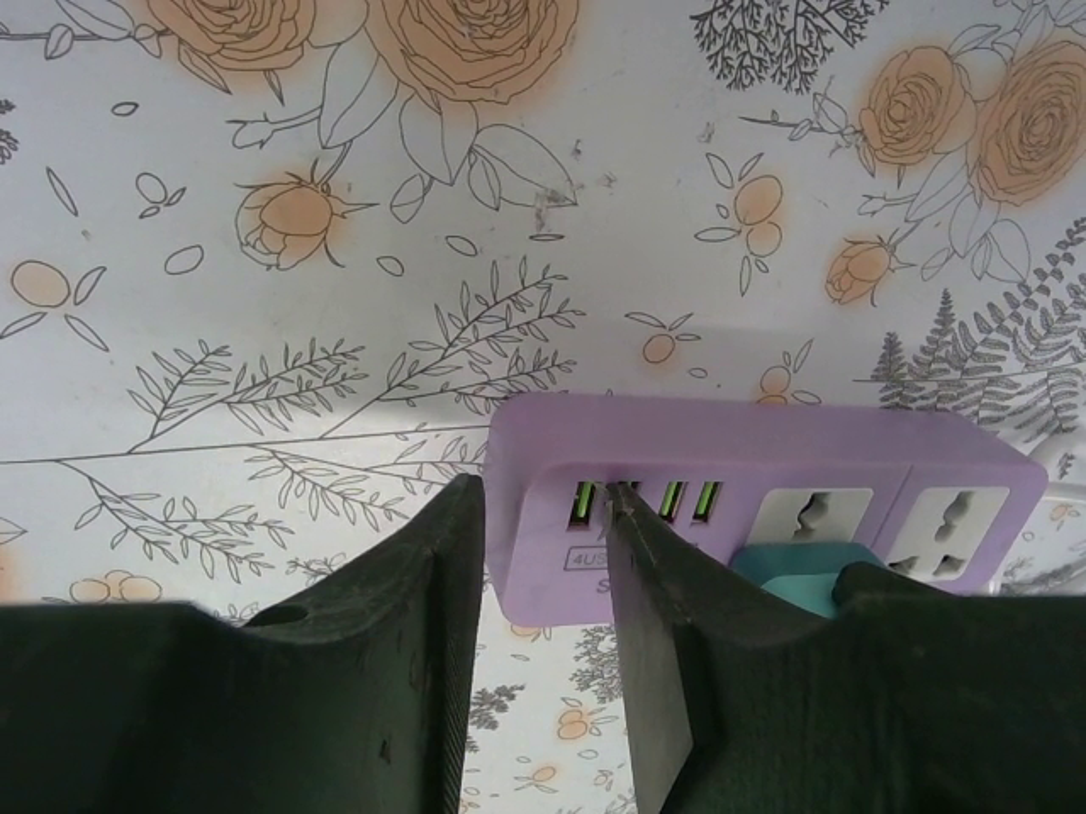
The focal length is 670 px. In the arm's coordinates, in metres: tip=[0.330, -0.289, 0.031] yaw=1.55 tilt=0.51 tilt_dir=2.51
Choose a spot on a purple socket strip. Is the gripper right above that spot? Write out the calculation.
Purple socket strip: at (815, 455)
Spot straight below the gripper: (542, 491)
Gap right in the image: about 0.069 m
Gap up in the image: about -0.001 m
Image right, in the arm's axes = (cos(yaw), sin(yaw)) = (cos(1.55), sin(1.55)) = (0.021, 1.000)
Image up, in the arm's axes = (-sin(yaw), cos(yaw)) = (-1.000, 0.021)
Move = gap right * image right + gap up * image up = 0.069 * (0.021, 1.000) + (-0.001) * (-1.000, 0.021) = (0.002, 0.069) m
New position = tip + move = (0.330, -0.289) + (0.002, 0.069) = (0.332, -0.220) m
Length of the move = sqrt(0.002^2 + 0.069^2) = 0.069 m
Lined up (within 0.02 m)? 0.069 >= 0.02, so no
